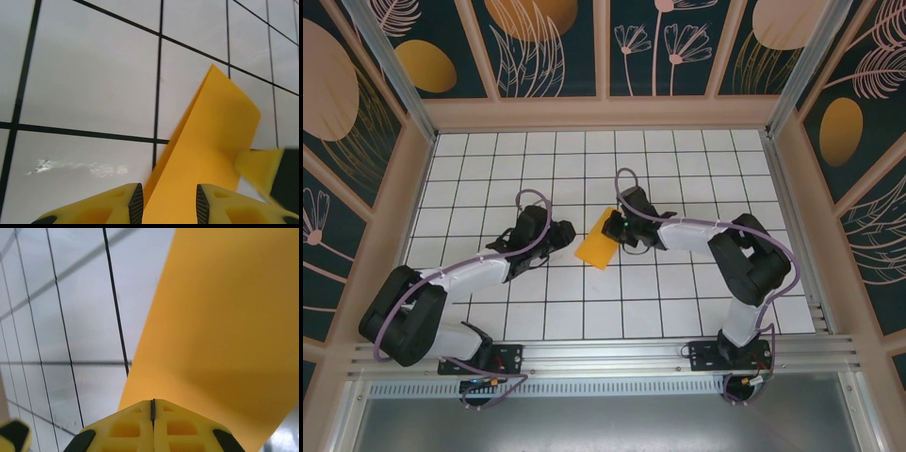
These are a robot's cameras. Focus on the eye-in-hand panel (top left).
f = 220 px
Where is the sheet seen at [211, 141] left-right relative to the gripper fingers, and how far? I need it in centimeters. Measured sideways from the fingers, the position of the sheet seen at [211, 141] is 4.3cm to the right.
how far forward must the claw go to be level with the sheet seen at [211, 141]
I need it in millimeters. Projected onto the approach axis, the distance from the fingertips to the sheet seen at [211, 141] comes to 116mm.
